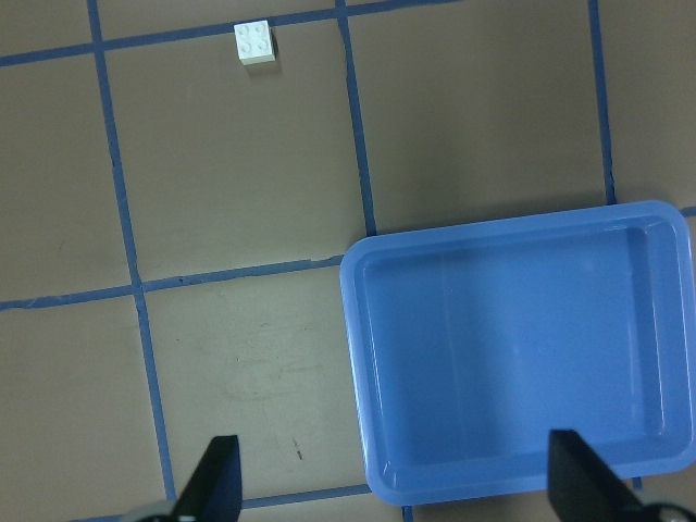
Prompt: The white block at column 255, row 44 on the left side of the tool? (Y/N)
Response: Y

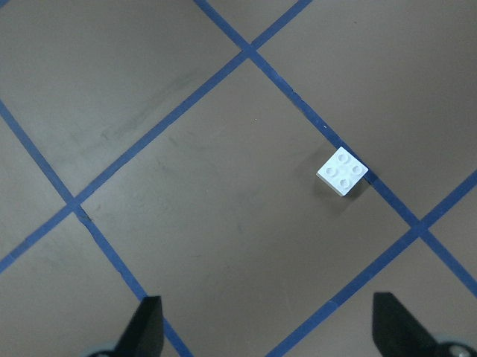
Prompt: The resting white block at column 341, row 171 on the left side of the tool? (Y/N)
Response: N

